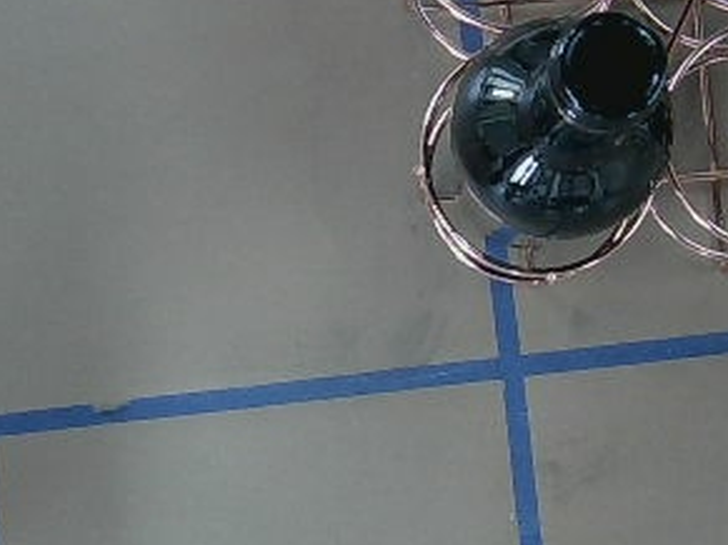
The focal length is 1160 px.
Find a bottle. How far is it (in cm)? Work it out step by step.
Pixel: (581, 173)
Endpoints: (554, 21), (568, 235)
Size in the image = sqrt((568 - 554)**2 + (235 - 21)**2) = 214 px
True size ~ 6.6 cm
Distance = focal length * true size / size in the image = 1160 * 6.6 / 214 = 35.8 cm
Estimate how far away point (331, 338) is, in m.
0.53
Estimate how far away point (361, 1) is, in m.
0.53
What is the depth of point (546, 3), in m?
0.53
